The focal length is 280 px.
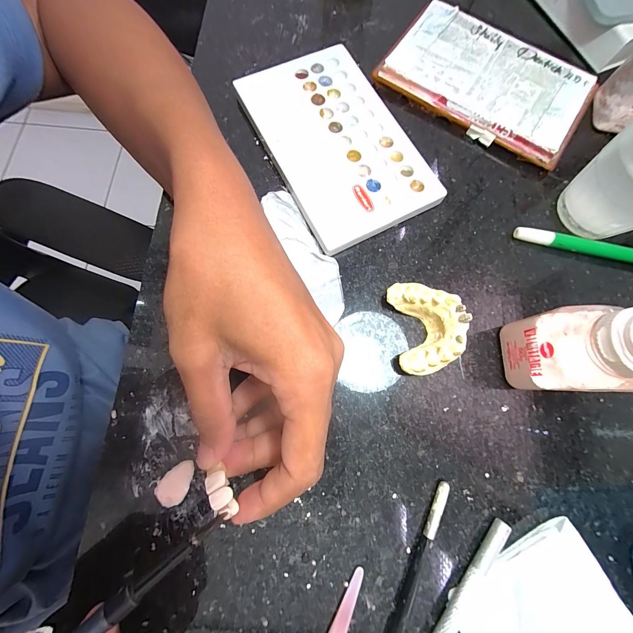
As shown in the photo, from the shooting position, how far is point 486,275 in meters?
0.19

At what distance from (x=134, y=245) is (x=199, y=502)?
308 mm

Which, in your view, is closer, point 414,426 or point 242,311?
point 242,311

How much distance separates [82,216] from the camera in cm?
33.6

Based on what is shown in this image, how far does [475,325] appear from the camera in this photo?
18.4cm

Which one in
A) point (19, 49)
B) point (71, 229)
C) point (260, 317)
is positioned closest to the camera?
point (260, 317)

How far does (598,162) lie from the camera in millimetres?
174

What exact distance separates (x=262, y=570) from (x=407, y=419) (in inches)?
4.40

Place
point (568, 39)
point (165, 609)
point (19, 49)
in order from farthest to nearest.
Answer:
point (568, 39) > point (19, 49) > point (165, 609)

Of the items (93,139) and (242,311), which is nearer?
(242,311)

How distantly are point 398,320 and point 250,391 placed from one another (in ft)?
0.33

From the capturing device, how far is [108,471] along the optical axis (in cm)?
26.1

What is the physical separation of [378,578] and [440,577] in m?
0.03

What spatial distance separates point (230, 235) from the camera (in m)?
0.12

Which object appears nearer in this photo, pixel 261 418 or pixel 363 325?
pixel 261 418

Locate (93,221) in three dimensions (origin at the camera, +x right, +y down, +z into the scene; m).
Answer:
(-0.266, -0.114, 0.338)

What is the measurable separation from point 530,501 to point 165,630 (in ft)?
0.67

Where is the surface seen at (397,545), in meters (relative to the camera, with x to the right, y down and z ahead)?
(0.044, 0.125, 0.154)

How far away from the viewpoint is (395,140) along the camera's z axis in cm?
20.2

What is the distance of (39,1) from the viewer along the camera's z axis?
18.3cm

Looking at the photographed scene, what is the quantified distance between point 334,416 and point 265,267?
0.10 metres

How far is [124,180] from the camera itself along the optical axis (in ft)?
4.36

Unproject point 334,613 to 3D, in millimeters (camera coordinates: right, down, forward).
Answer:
(9, 152, 145)
